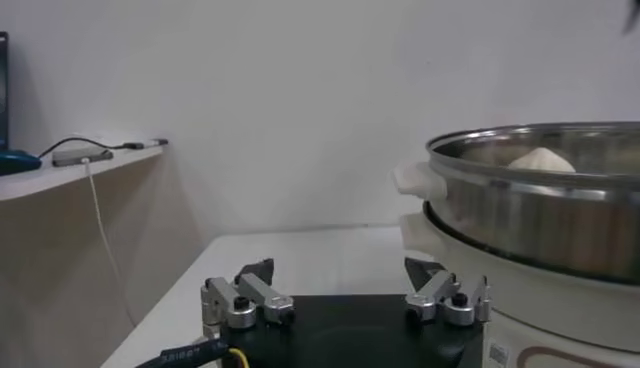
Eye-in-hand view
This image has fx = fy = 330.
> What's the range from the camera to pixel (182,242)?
That's 76.0 centimetres.
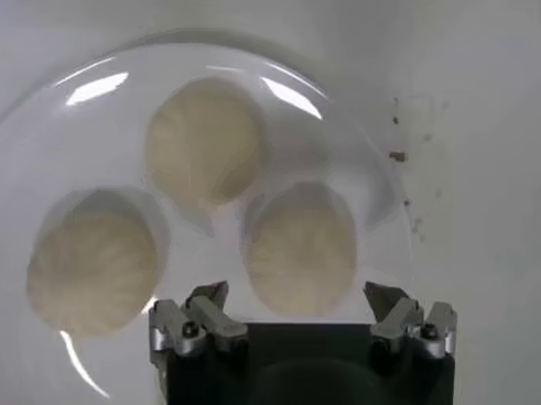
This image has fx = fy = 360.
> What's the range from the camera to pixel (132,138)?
That's 25.7 centimetres.
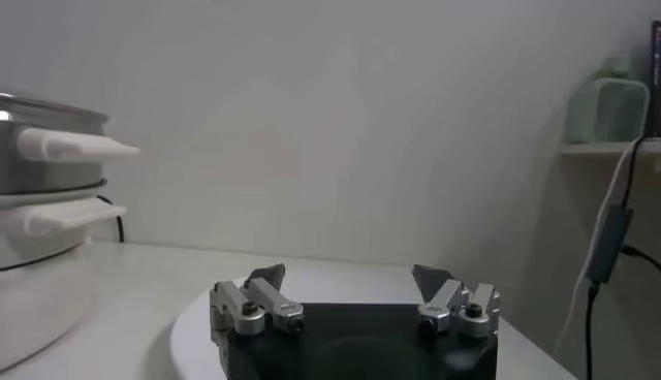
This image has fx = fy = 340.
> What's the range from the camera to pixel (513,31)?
That's 65.3 centimetres.
